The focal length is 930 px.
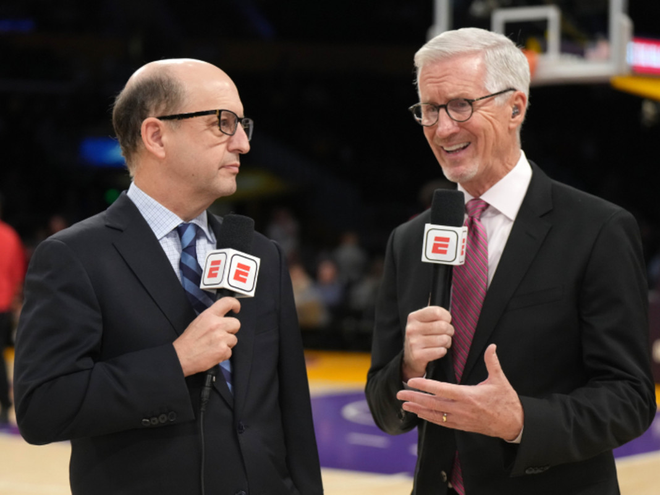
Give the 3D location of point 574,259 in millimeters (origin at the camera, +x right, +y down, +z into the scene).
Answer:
(646, 33, 2452)

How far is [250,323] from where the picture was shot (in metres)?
2.49

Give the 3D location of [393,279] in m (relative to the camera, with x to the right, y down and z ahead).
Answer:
(0.20, 0.10, 2.86)

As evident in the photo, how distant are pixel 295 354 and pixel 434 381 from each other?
1.81 ft

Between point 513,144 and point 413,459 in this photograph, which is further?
point 413,459

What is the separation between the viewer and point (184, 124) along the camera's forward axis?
2426mm

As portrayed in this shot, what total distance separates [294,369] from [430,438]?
42cm

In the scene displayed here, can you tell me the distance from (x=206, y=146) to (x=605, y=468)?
1.37 m

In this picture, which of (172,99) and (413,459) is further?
(413,459)

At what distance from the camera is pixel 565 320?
243 centimetres

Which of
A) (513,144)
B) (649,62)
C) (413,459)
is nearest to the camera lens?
(513,144)

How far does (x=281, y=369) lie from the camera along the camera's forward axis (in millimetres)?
2590

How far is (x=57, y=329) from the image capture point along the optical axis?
220cm

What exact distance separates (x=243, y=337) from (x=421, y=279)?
22.6 inches

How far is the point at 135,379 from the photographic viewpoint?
221 cm

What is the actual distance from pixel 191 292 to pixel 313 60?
18.6m

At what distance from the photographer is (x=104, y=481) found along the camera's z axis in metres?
2.29

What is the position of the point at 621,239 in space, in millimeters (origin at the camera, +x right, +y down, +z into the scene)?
(767, -21, 2442)

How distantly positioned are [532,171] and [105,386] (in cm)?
133

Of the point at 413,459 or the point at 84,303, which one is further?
the point at 413,459

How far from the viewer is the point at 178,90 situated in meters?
2.42

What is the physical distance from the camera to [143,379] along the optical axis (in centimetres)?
221

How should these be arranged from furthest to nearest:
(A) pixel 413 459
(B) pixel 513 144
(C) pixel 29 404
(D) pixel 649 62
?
1. (D) pixel 649 62
2. (A) pixel 413 459
3. (B) pixel 513 144
4. (C) pixel 29 404
